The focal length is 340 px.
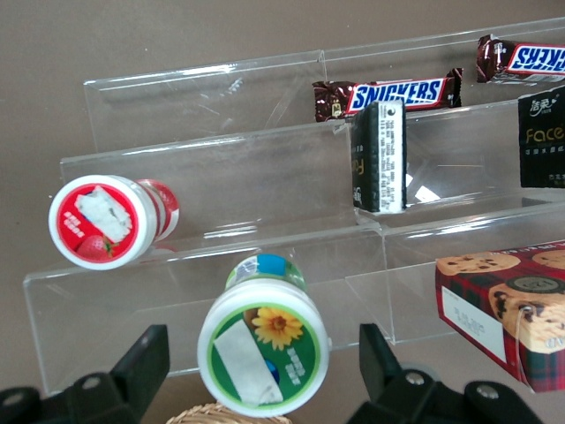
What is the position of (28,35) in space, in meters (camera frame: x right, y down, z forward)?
(-0.261, -0.179, 0.342)

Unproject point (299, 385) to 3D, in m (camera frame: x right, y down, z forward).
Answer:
(0.005, 0.070, 0.137)

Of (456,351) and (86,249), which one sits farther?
(456,351)

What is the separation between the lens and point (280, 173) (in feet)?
1.192

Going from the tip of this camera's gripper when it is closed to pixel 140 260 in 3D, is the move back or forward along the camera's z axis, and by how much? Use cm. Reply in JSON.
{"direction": "forward", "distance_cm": 5.8}

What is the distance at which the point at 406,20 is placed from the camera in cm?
36.0

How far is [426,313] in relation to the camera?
23.4 centimetres

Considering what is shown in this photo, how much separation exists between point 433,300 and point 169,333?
0.188 m

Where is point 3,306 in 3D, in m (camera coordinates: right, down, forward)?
(-0.304, 0.101, 0.361)

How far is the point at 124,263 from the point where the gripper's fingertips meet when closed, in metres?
0.094

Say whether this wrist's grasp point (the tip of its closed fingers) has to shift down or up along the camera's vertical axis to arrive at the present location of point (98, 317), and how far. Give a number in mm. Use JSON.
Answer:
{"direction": "down", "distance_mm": 23}

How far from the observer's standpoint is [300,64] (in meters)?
0.358

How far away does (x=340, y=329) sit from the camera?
0.242m

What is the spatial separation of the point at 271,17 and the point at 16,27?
0.843 ft

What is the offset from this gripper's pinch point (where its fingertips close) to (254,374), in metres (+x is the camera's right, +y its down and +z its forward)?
(-0.003, 0.011, -0.020)

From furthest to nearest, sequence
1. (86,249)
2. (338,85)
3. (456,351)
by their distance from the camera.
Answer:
(456,351)
(338,85)
(86,249)

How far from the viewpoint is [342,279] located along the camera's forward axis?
0.795ft

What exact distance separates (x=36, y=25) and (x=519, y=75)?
1.576ft

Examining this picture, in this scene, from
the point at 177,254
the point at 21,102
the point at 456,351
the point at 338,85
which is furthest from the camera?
the point at 456,351

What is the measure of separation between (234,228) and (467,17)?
0.339 m

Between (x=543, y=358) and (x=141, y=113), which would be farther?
(x=141, y=113)

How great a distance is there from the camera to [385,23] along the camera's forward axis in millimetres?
360

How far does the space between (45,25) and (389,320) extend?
0.426m

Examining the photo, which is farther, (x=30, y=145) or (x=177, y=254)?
(x=30, y=145)

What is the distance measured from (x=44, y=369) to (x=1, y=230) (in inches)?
8.64

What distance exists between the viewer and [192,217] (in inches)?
14.22

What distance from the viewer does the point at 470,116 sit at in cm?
34.5
